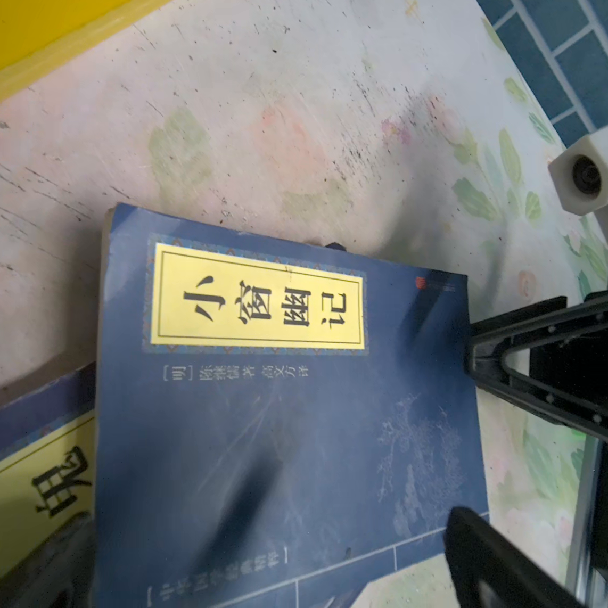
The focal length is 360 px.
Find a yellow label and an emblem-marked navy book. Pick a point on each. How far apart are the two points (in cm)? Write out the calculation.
Yellow label: at (224, 300), depth ~ 12.1 cm
Emblem-marked navy book: at (288, 449), depth ~ 12.8 cm
Offset in the image plane ~ 5.4 cm
Depth offset = 12.8 - 12.1 = 0.7 cm
Distance = sqrt(offset in the image plane**2 + depth offset**2) = sqrt(5.4**2 + 0.7**2) = 5.4 cm
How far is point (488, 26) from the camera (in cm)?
34.8
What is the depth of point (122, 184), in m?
0.145
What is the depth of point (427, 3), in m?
0.299
